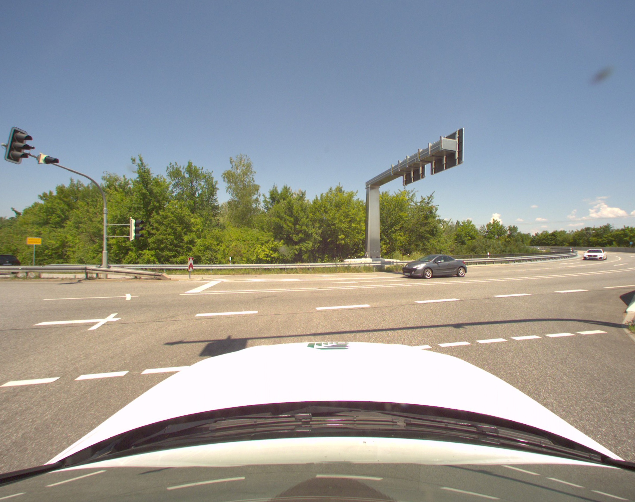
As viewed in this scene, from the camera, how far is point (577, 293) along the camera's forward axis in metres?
8.32

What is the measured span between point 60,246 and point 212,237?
16.1 m

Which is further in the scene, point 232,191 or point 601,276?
point 232,191

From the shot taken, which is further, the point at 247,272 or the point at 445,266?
the point at 247,272

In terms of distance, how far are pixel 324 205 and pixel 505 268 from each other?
16468mm

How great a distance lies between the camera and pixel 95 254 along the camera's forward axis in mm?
24426

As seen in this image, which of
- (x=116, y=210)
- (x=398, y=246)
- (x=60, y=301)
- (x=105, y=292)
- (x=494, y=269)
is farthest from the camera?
(x=398, y=246)

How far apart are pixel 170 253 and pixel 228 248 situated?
4.66 m

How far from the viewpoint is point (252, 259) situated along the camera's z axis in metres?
22.7

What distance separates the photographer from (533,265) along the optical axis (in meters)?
24.8

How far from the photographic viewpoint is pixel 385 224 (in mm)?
29355

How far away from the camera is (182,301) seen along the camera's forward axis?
7910mm

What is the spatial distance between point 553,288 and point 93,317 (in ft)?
47.7

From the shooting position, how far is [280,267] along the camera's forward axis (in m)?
20.3

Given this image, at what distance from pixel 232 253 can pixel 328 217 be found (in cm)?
896

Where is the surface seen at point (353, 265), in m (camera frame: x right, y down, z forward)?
(2.91, 1.13, 20.80)

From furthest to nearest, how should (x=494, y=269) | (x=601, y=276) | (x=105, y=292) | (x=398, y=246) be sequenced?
(x=398, y=246), (x=494, y=269), (x=601, y=276), (x=105, y=292)

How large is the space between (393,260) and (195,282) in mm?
16454

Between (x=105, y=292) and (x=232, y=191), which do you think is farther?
(x=232, y=191)

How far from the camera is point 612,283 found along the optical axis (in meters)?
11.2

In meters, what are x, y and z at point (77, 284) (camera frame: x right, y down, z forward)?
(-12.41, 1.69, 13.73)

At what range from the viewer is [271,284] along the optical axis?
40.0ft

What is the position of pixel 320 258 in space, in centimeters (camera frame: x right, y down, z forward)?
(34, 68, 2510)
